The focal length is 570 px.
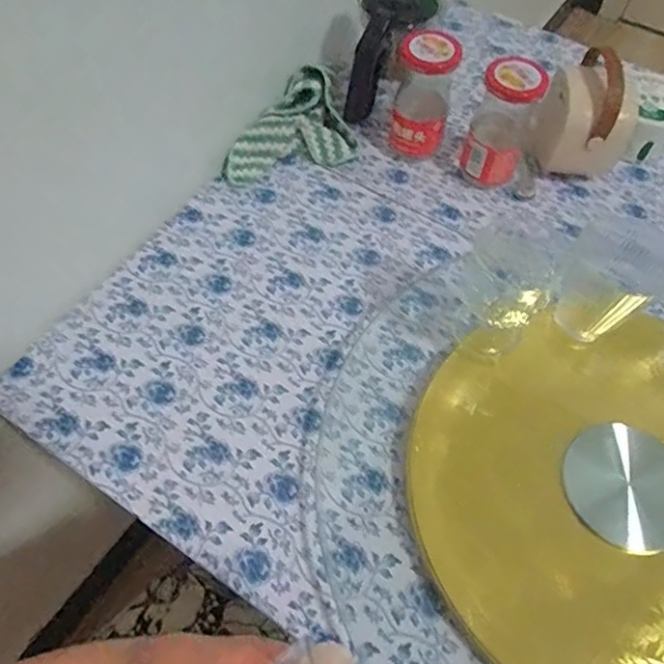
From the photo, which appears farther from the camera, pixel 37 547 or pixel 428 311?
pixel 37 547

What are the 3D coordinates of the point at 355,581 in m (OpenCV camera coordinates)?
(0.017, 0.182, 0.413)

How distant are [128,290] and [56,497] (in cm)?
29.5

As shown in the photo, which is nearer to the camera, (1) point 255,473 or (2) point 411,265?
(1) point 255,473

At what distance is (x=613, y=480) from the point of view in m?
0.439

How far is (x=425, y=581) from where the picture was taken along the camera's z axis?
16.38 inches

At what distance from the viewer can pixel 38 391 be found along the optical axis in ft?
1.579

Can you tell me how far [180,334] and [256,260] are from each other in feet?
0.346

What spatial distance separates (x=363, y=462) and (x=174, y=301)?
23.2 centimetres

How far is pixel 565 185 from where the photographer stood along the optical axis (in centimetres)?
63.7

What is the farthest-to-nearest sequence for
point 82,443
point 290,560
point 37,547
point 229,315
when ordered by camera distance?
point 37,547
point 229,315
point 82,443
point 290,560

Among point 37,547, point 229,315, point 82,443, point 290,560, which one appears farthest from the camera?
point 37,547

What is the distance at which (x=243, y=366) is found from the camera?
19.78 inches

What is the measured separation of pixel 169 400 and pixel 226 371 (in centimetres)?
5.4

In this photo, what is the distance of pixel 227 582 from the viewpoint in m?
0.413

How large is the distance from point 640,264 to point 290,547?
0.402 m

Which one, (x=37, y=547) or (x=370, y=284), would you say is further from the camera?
(x=37, y=547)

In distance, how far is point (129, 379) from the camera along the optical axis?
1.610 ft

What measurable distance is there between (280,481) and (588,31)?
6.347 ft

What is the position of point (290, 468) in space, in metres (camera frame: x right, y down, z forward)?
(-0.033, 0.110, 0.456)

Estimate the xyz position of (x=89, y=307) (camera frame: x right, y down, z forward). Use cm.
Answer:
(-22.6, -2.3, 52.8)

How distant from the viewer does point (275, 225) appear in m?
0.589

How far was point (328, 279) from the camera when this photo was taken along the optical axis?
1.813 ft
